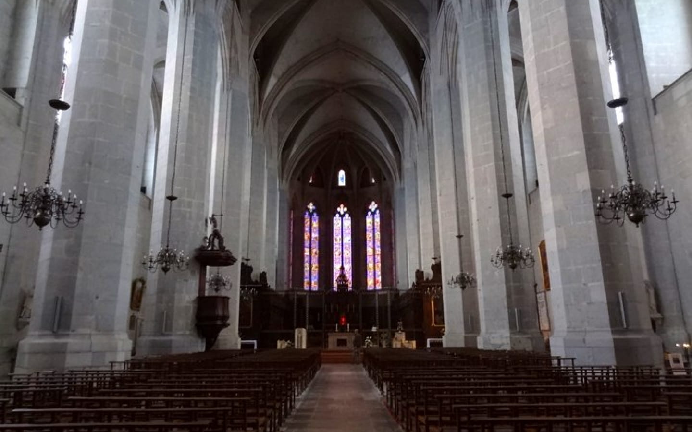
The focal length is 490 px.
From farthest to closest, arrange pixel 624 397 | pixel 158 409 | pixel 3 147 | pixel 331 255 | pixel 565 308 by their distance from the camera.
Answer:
pixel 331 255, pixel 3 147, pixel 565 308, pixel 624 397, pixel 158 409

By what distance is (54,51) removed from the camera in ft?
48.4

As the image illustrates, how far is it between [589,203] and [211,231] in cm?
1312

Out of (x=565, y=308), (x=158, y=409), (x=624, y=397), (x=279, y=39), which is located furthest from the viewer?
(x=279, y=39)

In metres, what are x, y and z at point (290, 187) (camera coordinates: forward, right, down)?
(40.94, -4.62, -2.40)

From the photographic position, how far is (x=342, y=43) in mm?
28047

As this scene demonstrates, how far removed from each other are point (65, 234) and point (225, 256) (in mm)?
5875

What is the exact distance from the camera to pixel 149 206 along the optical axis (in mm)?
21594

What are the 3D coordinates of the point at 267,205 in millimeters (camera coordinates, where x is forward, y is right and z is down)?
(33562, -5413, -745)

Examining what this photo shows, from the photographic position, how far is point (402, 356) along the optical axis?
456 inches

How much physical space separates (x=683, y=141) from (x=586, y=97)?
5.75 m

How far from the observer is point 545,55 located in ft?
31.6

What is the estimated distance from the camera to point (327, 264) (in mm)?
42281

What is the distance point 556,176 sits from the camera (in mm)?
9094

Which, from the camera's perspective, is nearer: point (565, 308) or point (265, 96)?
point (565, 308)

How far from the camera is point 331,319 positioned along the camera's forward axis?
35594mm

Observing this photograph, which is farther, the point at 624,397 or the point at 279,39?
the point at 279,39

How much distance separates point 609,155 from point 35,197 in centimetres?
964

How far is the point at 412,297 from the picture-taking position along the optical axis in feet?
94.3

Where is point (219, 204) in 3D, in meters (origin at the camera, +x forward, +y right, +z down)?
(20.12, -5.21, -0.47)

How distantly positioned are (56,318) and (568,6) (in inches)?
430

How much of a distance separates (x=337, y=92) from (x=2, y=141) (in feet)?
74.8

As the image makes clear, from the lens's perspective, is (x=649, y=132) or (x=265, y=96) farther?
(x=265, y=96)
